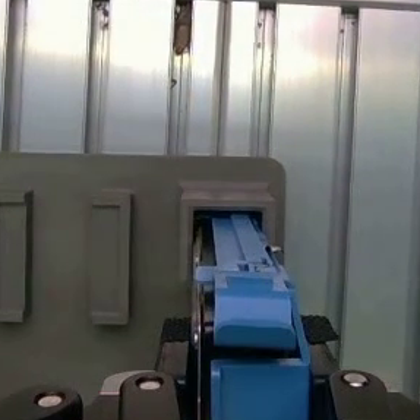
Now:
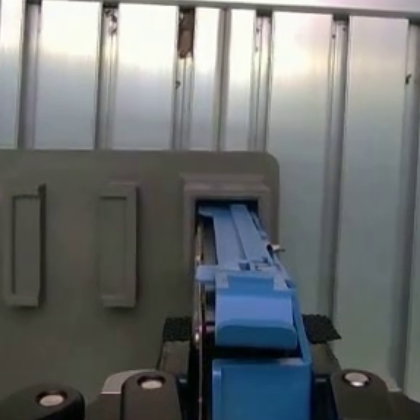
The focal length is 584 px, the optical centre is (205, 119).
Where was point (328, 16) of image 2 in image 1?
[336, 9]
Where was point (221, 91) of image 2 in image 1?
[221, 91]
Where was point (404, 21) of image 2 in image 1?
[418, 14]
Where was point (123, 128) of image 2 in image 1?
[115, 130]
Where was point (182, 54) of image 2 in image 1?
[178, 51]
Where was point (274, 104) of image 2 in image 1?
[278, 105]
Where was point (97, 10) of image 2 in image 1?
[87, 3]
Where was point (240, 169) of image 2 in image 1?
[241, 174]
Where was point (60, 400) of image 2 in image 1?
on the gripper
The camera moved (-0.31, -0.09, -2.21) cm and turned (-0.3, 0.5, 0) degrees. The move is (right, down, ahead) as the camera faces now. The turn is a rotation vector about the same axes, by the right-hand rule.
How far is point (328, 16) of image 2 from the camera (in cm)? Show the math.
In image 1: (336, 9)
Lens distortion: small
Without the rotation = (336, 9) rotated by (0.3, -0.5, 0) degrees = (331, 6)
Shift in y = 6 - 16 = -10 px
Pixels from centre = 6 - 119 = -113 px
Depth = (focal length × move down - pixels from centre × move ahead) / shift = (584 × (-0.09) - (-113) × (-2.21)) / (-10) = (-52.56 - 249.73) / (-10) = -302.29 / (-10) = 30.2 cm
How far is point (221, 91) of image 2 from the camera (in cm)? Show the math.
In image 1: (221, 91)
Lens distortion: small
Without the rotation = (221, 91) rotated by (0.3, -0.5, 0) degrees = (216, 88)
Shift in x = 216 - 221 = -5 px, too small to triangulate
Depth by eye ≈ 30.3 cm
